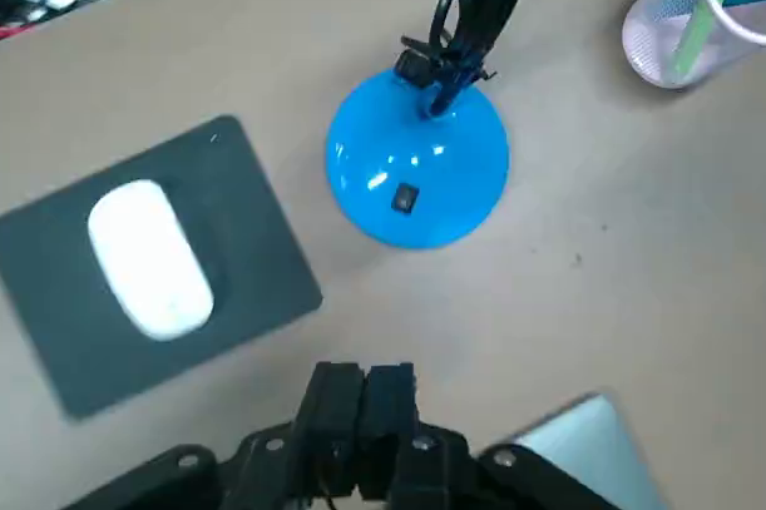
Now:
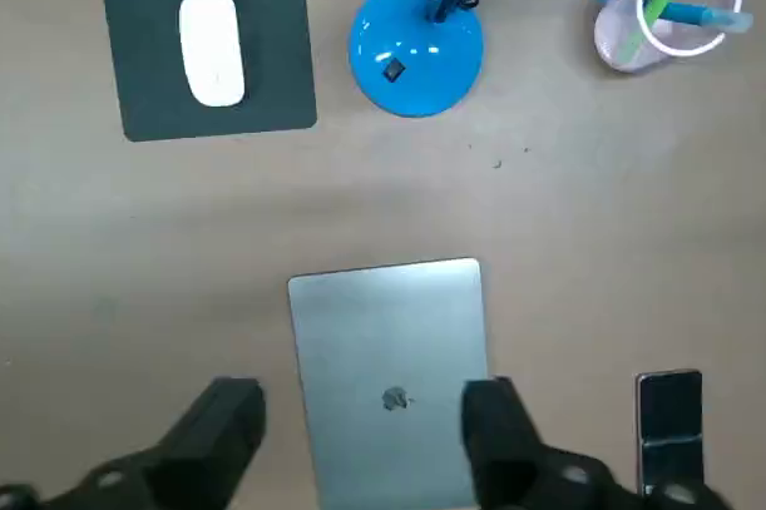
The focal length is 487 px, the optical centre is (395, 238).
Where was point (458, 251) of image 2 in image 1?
[575, 389]
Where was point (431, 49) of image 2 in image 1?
[437, 150]
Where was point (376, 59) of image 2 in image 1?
[369, 186]
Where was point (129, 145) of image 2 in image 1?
[78, 428]
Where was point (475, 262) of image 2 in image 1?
[604, 401]
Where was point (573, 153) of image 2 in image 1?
[663, 208]
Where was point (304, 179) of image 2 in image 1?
hidden
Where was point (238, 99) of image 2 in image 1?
[206, 316]
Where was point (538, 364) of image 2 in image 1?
[739, 497]
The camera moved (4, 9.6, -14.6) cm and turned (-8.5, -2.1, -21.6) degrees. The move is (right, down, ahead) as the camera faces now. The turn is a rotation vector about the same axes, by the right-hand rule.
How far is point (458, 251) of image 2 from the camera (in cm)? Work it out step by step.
Match in image 1: (575, 389)
Lens distortion: small
Corrected for the turn = (575, 389) rotated by (8.5, 2.1, 21.6) degrees = (534, 372)
Parallax in y = 372 - 251 = 121 px
Pixels from centre = 372 - 238 = 134 px
Depth = (focal length · move down - pixels from centre · move ahead) / parallax = (487 · 9.6 - 134 · (-14.6)) / 121 = (4675.2 - (-1956.4)) / 121 = 6631.6 / 121 = 54.8 cm
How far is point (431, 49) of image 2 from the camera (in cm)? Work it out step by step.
Match in image 1: (437, 150)
Lens distortion: small
Corrected for the turn = (437, 150) rotated by (8.5, 2.1, 21.6) degrees = (501, 100)
Parallax in x = 501 - 431 = 70 px
Pixels from centre = 501 - 395 = 106 px
Depth = (focal length · move right - pixels from centre · move ahead) / parallax = (487 · 4 - 106 · (-14.6)) / 70 = (1948 - (-1547.6)) / 70 = 3495.6 / 70 = 49.9 cm
